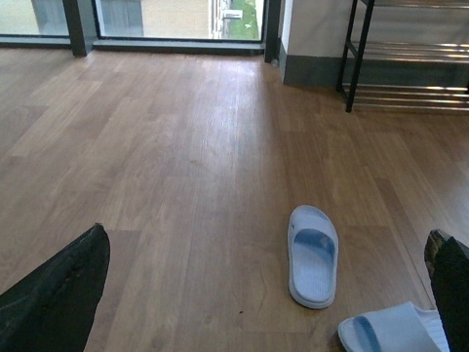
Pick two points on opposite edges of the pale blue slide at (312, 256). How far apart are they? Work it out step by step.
Physical span ≈ 8.8 cm
Edges: (289, 256), (337, 256)
Apparent span = 337 − 289 = 48 px
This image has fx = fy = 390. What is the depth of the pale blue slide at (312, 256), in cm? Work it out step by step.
Distance = focal length × physical span ÷ apparent span = 390 × 8.8 ÷ 48 = 71.5 cm
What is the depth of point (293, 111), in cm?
128.7
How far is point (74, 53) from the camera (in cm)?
175.2
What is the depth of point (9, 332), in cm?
6.4
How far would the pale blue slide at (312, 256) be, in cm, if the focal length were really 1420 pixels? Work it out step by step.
Distance = focal length × physical span ÷ apparent span = 1420 × 8.8 ÷ 48 = 260.3 cm
